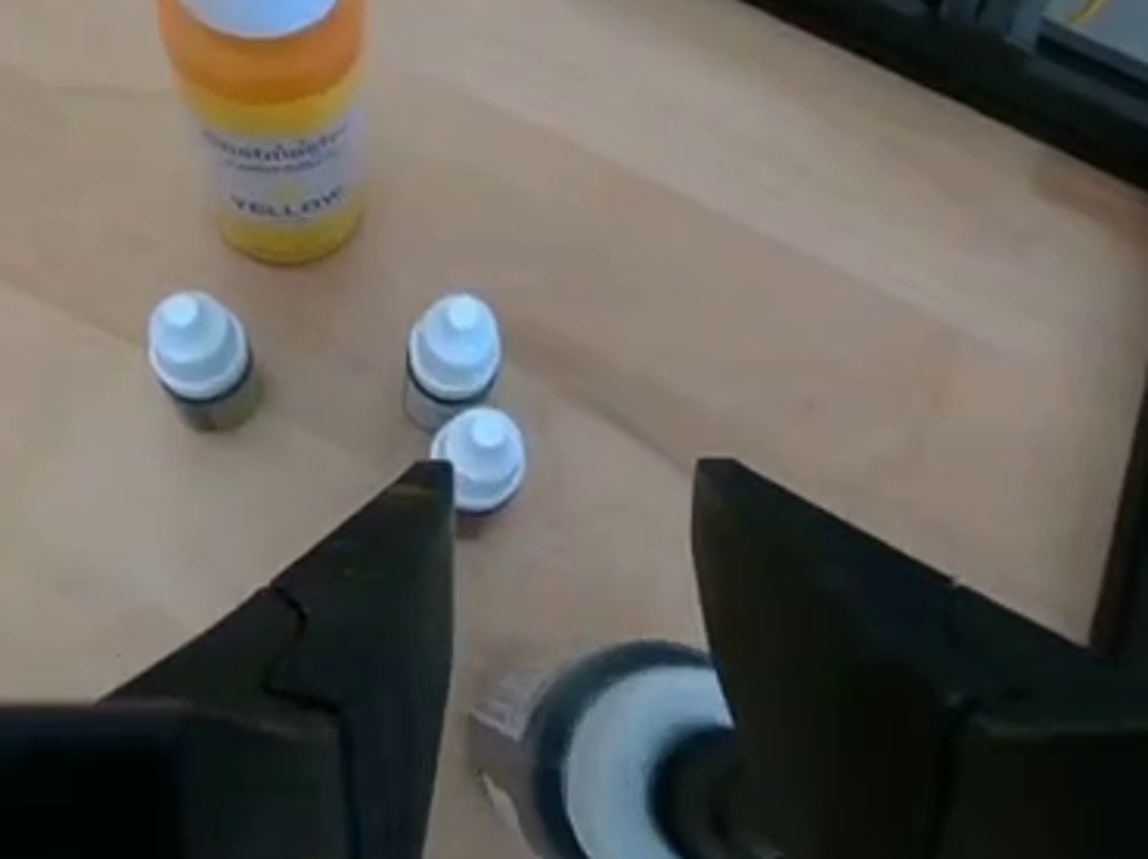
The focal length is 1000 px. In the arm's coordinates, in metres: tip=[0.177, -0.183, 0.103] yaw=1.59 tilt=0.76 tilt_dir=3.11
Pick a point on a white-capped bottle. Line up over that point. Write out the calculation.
White-capped bottle: pixel (612, 755)
Where the gripper would land: (496, 619)
Gap right in the image ≈ 0.006 m
Gap up in the image ≈ -0.026 m
Image right, in the arm's axes = (cos(yaw), sin(yaw)) = (cos(1.59), sin(1.59)) = (-0.019, 1.000)
Image up, in the arm's axes = (-sin(yaw), cos(yaw)) = (-1.000, -0.019)
Move = gap right · image right + gap up · image up = 0.006 · (-0.019, 1.000) + (-0.026) · (-1.000, -0.019) = (0.026, 0.006) m
Goal = tip + move = (0.177, -0.183) + (0.026, 0.006) = (0.203, -0.177) m
Distance to move = √(0.026² + 0.006²) = 0.027 m
Already lined up (within 0.02 m)? 0.027 ≥ 0.02, so no
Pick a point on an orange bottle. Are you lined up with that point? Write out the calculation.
Orange bottle: pixel (262, 54)
Where the gripper would land: (496, 619)
Gap right in the image ≈ -0.044 m
Gap up in the image ≈ 0.077 m
Image right, in the arm's axes = (cos(yaw), sin(yaw)) = (cos(1.59), sin(1.59)) = (-0.019, 1.000)
Image up, in the arm's axes = (-sin(yaw), cos(yaw)) = (-1.000, -0.019)
Move = gap right · image right + gap up · image up = -0.044 · (-0.019, 1.000) + 0.077 · (-1.000, -0.019) = (-0.076, -0.045) m
Goal = tip + move = (0.177, -0.183) + (-0.076, -0.045) = (0.101, -0.228) m
Distance to move = √((-0.076)² + (-0.045)²) = 0.088 m
Lined up (within 0.02 m)? 0.088 ≥ 0.02, so no
